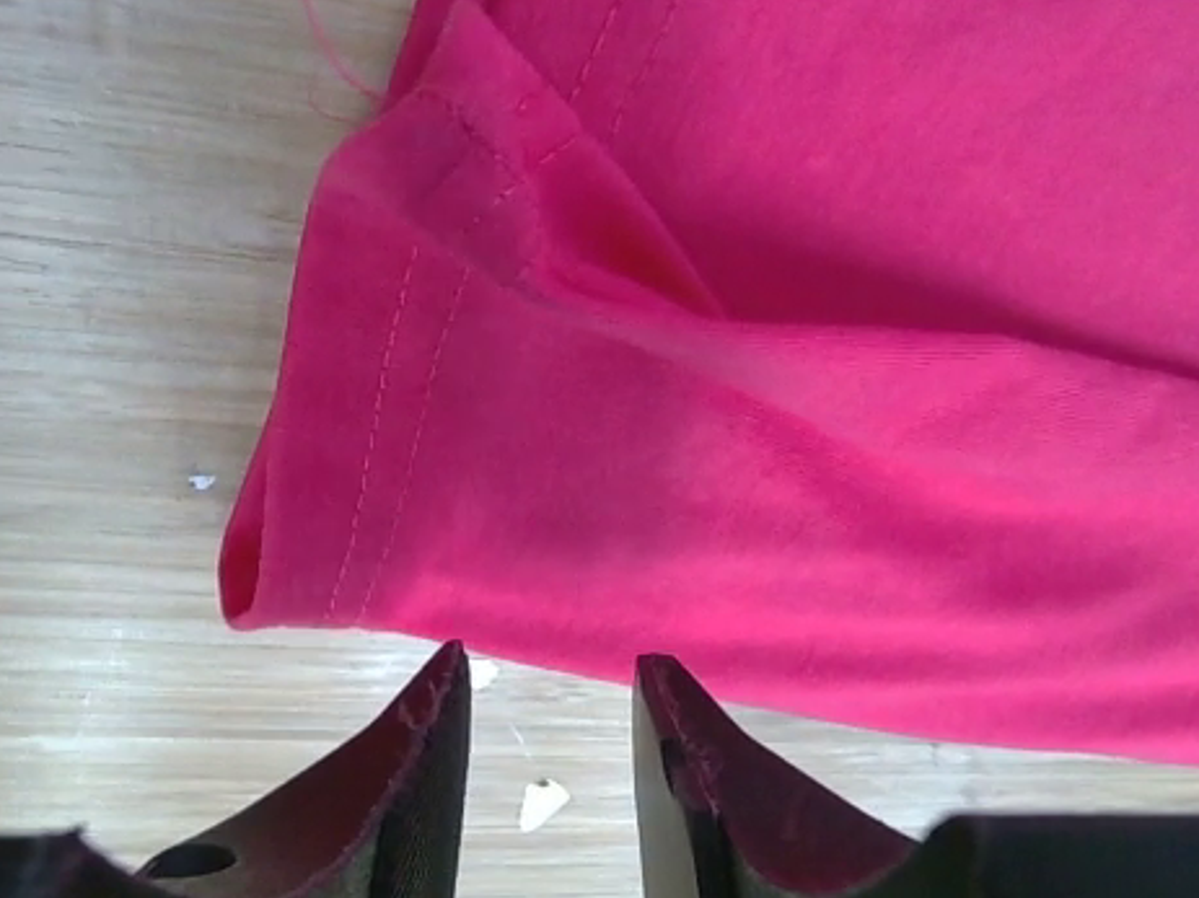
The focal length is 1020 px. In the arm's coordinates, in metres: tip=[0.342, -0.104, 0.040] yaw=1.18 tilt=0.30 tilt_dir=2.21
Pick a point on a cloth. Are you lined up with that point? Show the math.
Cloth: at (874, 317)
Where the gripper would land: (536, 576)
Offset right in the picture ≈ 0.050 m
Offset up in the picture ≈ 0.042 m
Picture right, in the arm's axes = (cos(yaw), sin(yaw)) = (cos(1.18), sin(1.18)) = (0.381, 0.925)
Picture up, in the arm's axes = (-sin(yaw), cos(yaw)) = (-0.925, 0.381)
Move = offset right · picture right + offset up · picture up = 0.050 · (0.381, 0.925) + 0.042 · (-0.925, 0.381) = (-0.020, 0.062) m
New position = tip + move = (0.342, -0.104) + (-0.020, 0.062) = (0.322, -0.042) m
Length of the move = √((-0.020)² + 0.062²) = 0.065 m
Lined up (within 0.02 m)? 0.065 ≥ 0.02, so no
